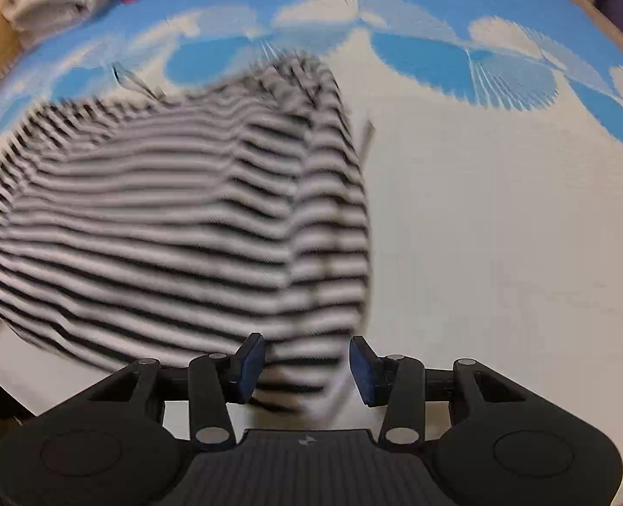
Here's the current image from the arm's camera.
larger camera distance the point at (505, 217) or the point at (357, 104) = the point at (357, 104)
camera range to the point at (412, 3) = 407 millimeters
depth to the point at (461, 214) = 230 millimeters
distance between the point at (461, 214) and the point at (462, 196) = 18 millimeters
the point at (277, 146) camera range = 222 millimeters
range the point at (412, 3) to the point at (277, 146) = 443 millimeters
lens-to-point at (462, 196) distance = 237 millimeters
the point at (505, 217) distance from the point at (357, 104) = 174 millimeters
